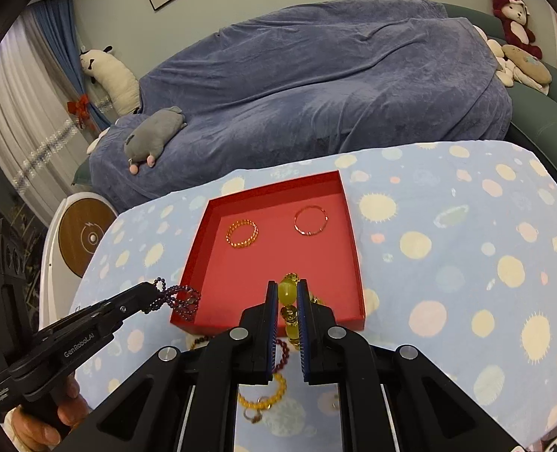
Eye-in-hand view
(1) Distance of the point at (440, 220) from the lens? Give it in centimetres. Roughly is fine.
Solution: 29 centimetres
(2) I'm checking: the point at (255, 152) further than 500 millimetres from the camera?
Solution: Yes
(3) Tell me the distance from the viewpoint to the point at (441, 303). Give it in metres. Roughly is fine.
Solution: 0.21 metres
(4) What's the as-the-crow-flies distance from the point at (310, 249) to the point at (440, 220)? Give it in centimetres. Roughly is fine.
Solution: 20 centimetres
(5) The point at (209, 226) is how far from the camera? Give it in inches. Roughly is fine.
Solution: 16 inches
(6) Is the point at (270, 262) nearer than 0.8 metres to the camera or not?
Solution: Yes
